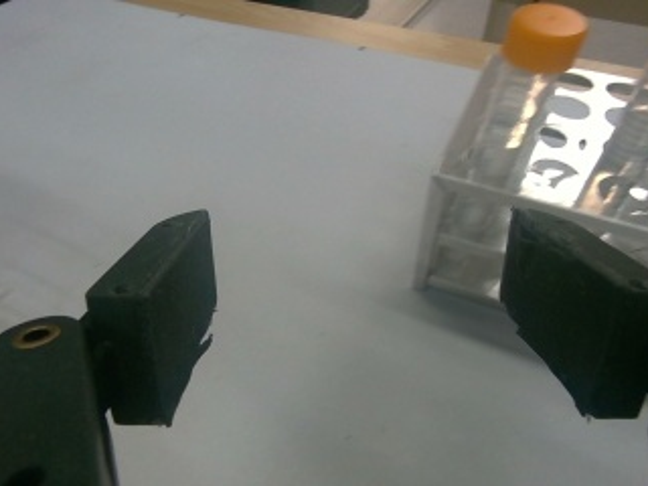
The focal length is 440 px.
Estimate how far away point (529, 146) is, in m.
0.152
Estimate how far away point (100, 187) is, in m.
0.273
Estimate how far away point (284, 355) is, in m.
0.195
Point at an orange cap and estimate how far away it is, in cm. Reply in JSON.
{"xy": [547, 29], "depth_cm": 11.9}
